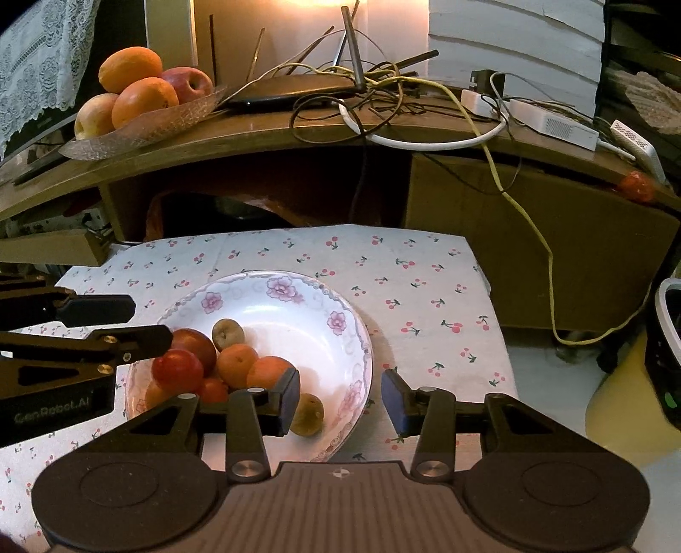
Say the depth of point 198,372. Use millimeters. approximately 178 millimetres
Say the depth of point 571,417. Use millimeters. approximately 439 millimetres
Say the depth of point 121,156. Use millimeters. approximately 281 millimetres
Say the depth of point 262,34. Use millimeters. approximately 462 millimetres
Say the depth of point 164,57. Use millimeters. approximately 349 millimetres
